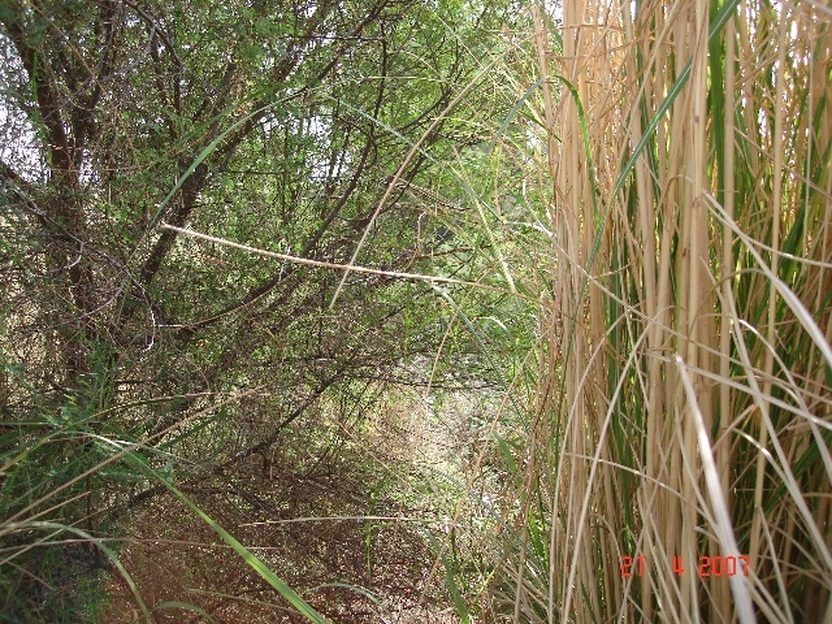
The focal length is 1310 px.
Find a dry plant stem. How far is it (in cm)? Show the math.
Location: (337, 265)
Edge pixels: (160, 226), (527, 297)
Span in pixels = sqrt((527 - 160)^2 + (297 - 226)^2) = 374 px
Physical span: about 65.0 cm
Depth = focal length * physical span / span in pixels = 1310 * 65.0 / 374 = 227.7 cm
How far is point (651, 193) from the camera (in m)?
2.541
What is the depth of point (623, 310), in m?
2.661
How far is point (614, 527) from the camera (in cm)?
268.5
